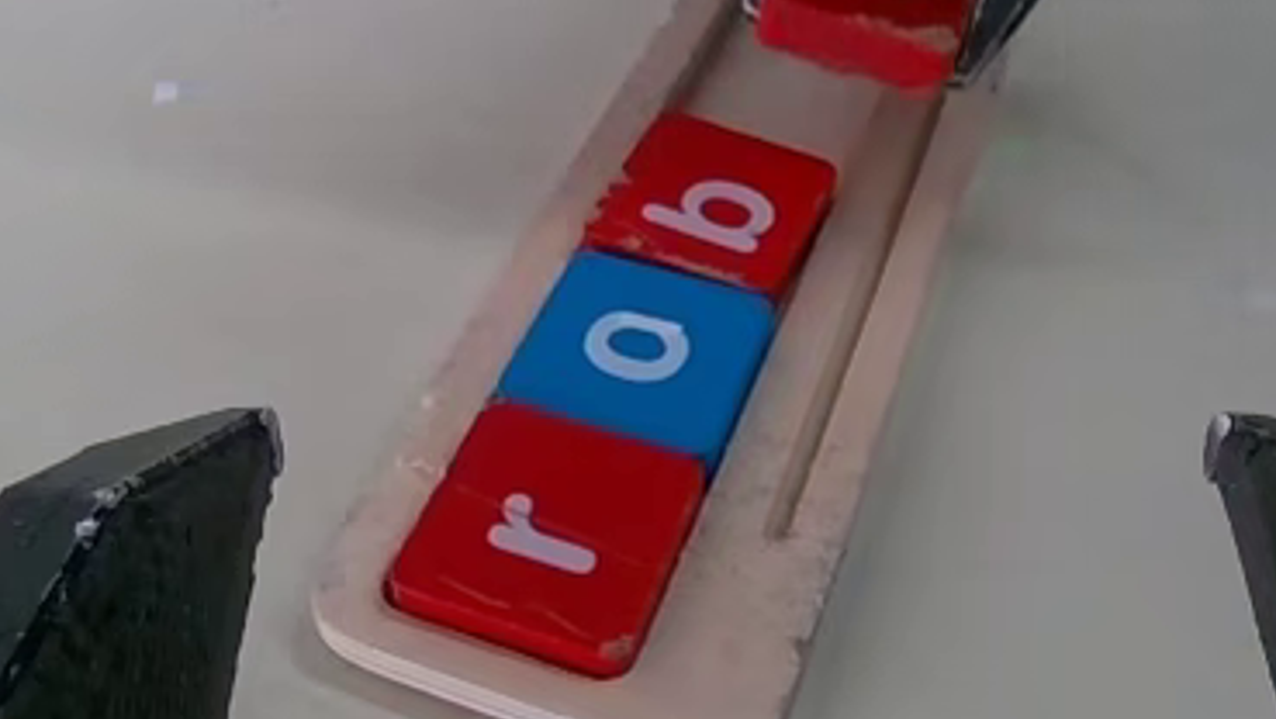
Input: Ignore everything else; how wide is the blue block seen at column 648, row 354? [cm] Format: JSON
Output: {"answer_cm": 3.1}
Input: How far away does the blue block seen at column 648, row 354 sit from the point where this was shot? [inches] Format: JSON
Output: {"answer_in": 7.4}
